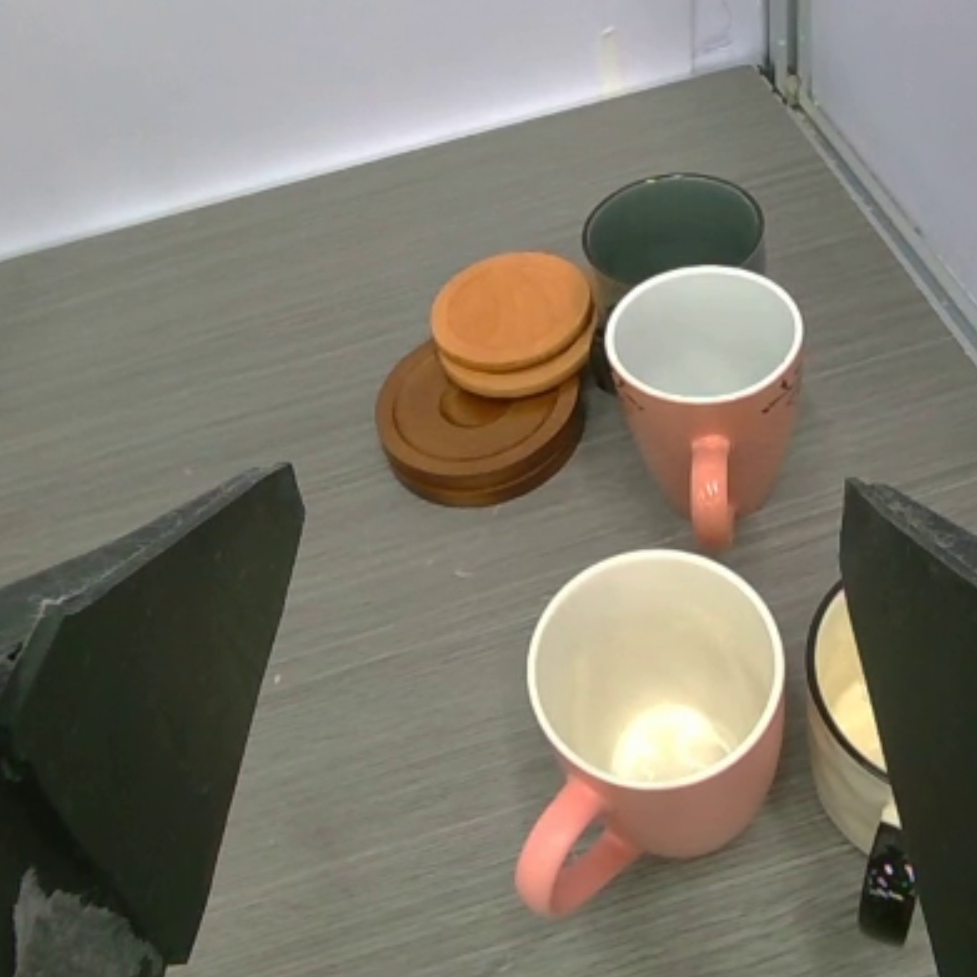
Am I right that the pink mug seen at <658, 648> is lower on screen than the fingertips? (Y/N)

Y

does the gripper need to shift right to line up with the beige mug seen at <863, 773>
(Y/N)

Y

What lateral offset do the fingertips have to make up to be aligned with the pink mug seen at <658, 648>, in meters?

Right 0.031 meters

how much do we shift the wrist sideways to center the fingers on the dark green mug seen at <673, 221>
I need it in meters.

Right 0.050 meters

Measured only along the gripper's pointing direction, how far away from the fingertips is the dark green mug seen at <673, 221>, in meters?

About 0.311 meters

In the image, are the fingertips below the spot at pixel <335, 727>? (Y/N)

N

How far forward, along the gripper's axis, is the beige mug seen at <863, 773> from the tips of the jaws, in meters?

About 0.020 meters

